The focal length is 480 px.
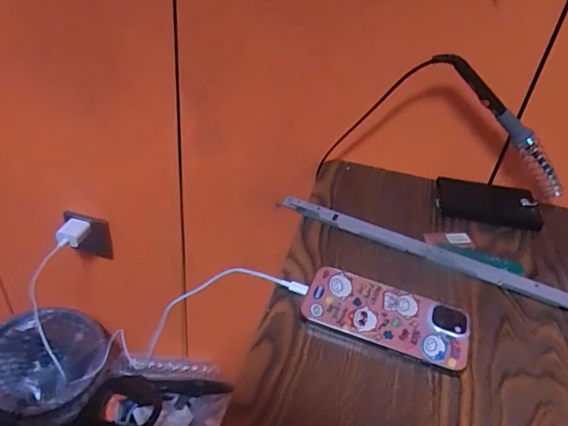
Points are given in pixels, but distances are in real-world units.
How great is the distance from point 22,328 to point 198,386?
15.95 inches

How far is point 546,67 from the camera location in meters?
0.508

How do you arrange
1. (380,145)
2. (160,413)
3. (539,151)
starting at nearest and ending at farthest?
1. (539,151)
2. (380,145)
3. (160,413)

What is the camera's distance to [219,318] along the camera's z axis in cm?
113.5

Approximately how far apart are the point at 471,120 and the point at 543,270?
0.645 ft

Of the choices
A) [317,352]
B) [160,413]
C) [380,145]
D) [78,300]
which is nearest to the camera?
[317,352]

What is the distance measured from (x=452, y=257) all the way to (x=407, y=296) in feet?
0.286

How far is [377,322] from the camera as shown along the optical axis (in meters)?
0.426

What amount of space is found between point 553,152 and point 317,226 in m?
0.285

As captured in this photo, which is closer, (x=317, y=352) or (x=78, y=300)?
(x=317, y=352)

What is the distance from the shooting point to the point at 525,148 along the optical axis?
524 mm

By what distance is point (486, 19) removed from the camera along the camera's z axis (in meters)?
0.515

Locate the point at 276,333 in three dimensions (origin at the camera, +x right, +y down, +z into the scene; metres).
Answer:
(-0.007, 0.105, 0.419)

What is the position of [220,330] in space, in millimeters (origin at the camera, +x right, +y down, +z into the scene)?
(-154, 284, 1155)

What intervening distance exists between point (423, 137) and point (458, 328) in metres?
0.279

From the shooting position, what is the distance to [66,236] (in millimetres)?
848

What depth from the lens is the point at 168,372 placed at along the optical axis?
982 millimetres

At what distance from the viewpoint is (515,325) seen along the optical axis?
450 mm

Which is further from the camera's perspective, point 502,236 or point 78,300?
point 78,300

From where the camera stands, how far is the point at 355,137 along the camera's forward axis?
61.8 centimetres

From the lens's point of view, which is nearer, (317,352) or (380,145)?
(317,352)

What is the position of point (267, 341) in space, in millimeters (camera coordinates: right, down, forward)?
(-14, 111, 414)
